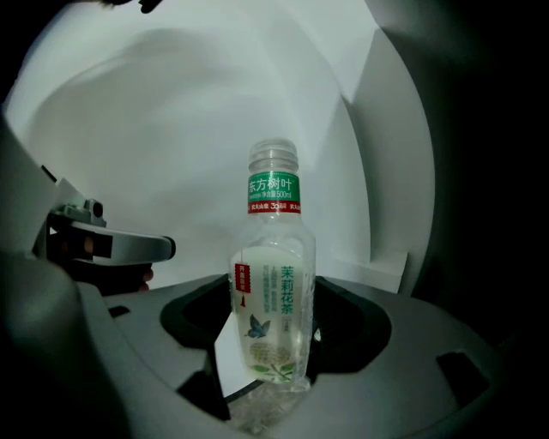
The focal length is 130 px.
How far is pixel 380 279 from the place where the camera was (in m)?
0.32

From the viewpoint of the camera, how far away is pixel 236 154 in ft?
0.82

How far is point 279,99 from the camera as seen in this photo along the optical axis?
0.30 m

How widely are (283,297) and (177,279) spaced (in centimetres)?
24.2

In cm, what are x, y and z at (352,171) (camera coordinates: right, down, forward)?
(19.6, -11.3, 28.5)

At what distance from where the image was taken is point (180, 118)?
17.9cm

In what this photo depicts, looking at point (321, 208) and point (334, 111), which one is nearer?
point (334, 111)

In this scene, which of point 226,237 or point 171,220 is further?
point 226,237

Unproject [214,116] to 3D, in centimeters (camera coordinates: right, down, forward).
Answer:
(-12.4, -20.7, 21.4)

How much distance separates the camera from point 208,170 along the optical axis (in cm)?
22.3

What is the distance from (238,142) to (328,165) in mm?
239

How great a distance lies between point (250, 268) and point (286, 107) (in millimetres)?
431

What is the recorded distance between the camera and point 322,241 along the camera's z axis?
1.419 ft

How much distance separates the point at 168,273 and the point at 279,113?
45.5cm

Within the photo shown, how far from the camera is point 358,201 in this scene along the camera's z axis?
1.006 ft

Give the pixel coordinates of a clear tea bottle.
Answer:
(273, 291)

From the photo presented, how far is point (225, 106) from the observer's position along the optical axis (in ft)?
0.73

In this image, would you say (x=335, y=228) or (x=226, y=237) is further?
(x=335, y=228)
